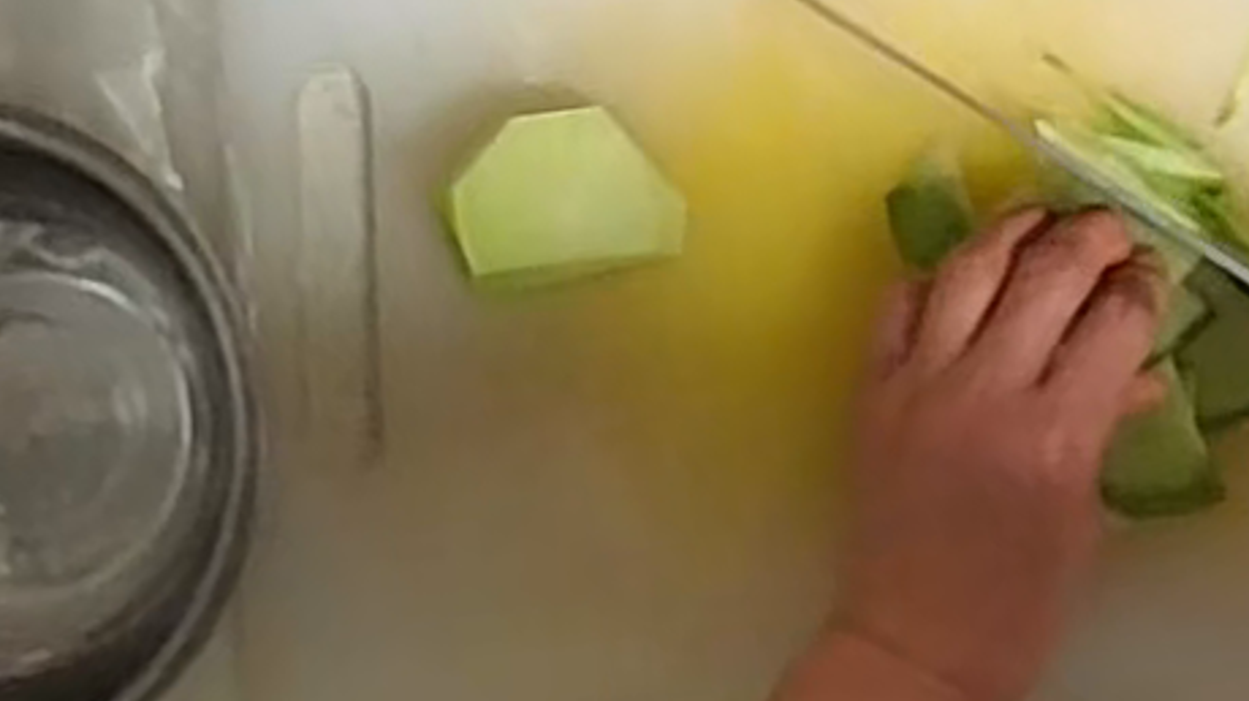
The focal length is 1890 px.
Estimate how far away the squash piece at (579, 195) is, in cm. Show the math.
Edges: (444, 202), (684, 202)
True size ≈ 6.8 cm
Size in pixels = 684 - 444 = 240 px
Depth = focal length * true size / size in pixels = 1890 * 6.8 / 240 = 53.5 cm
